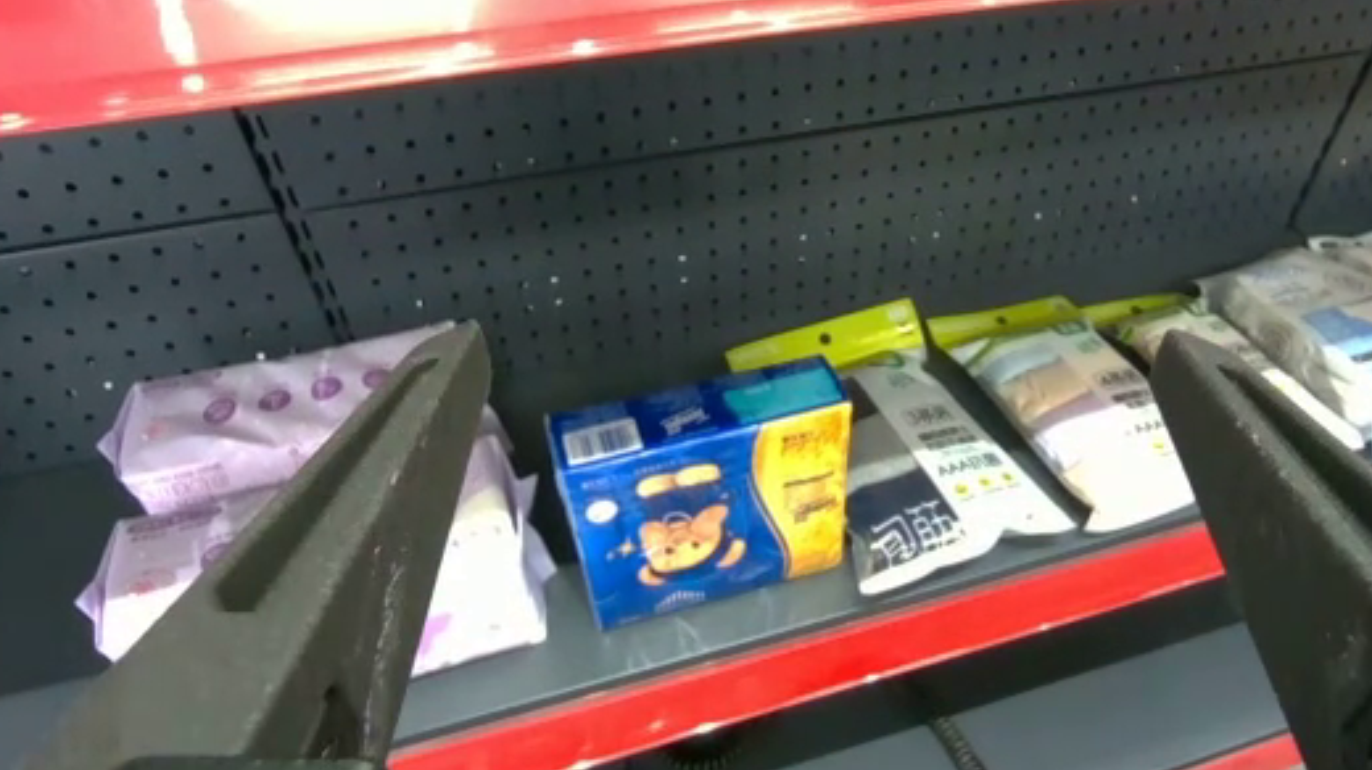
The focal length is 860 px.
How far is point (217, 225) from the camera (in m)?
0.556
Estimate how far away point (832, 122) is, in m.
0.625
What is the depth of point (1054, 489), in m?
0.599
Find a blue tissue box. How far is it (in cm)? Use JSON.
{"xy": [700, 486], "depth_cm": 46.6}
